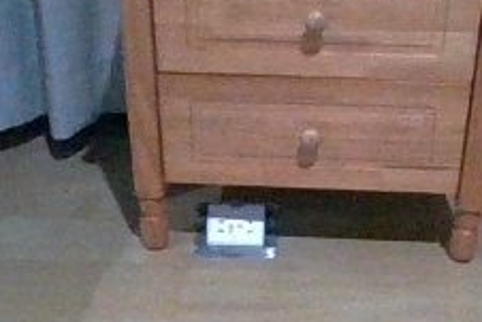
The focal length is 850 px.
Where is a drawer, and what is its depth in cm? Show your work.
Position in the image: (235, 9)
Opposite edges: (154, 6), (478, 19)
Size in pixels = sqrt((478 - 154)**2 + (19 - 6)**2) = 324 px
Actual size ~ 36.3 cm
Depth = focal length * actual size / size in pixels = 850 * 36.3 / 324 = 95.2 cm
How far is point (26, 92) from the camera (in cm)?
136.7
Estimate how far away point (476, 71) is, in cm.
96.8
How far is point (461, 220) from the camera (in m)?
1.08
